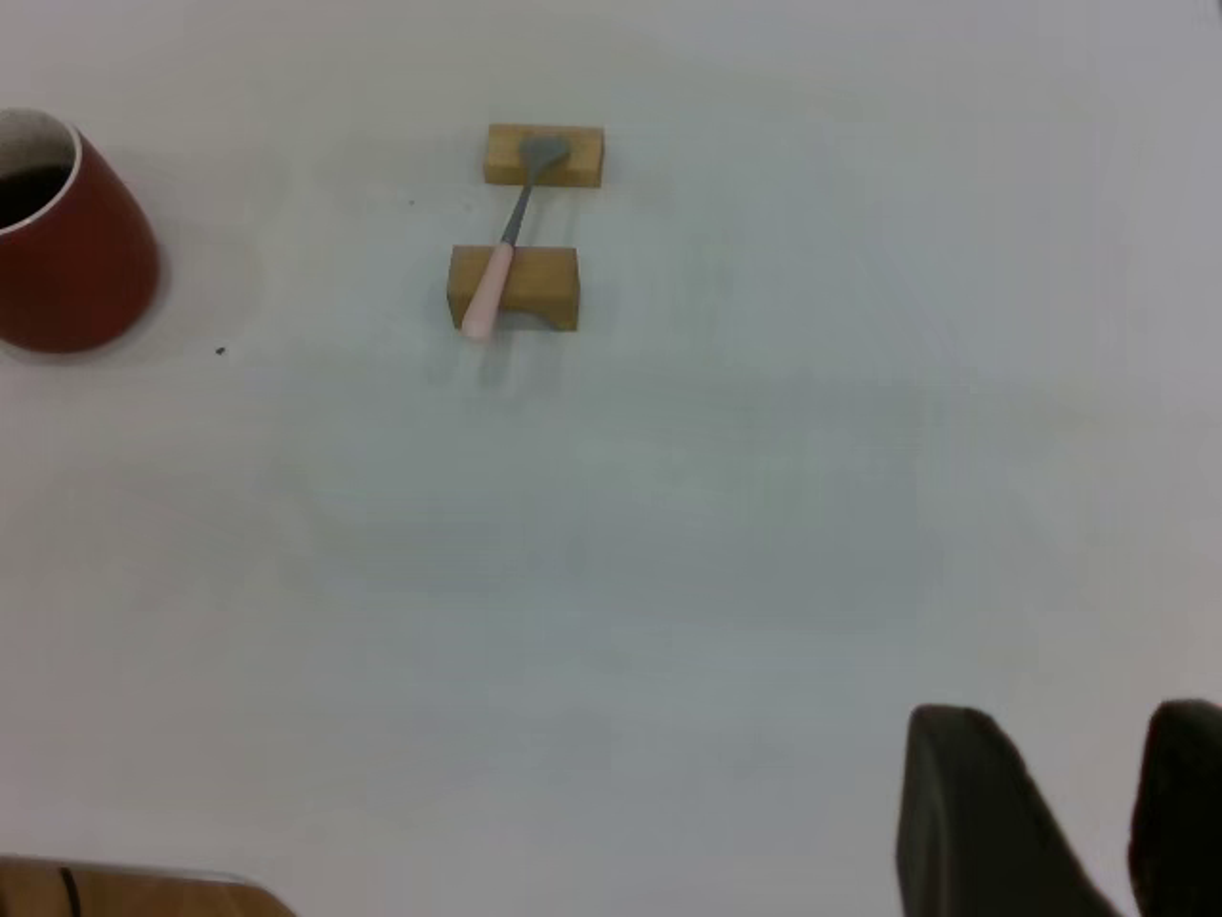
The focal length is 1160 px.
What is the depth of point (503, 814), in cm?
46.5
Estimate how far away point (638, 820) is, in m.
0.463
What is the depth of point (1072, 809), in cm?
46.5
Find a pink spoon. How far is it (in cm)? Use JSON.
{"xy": [493, 287], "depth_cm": 55.5}
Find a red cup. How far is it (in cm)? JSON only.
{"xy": [67, 251], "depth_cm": 52.3}
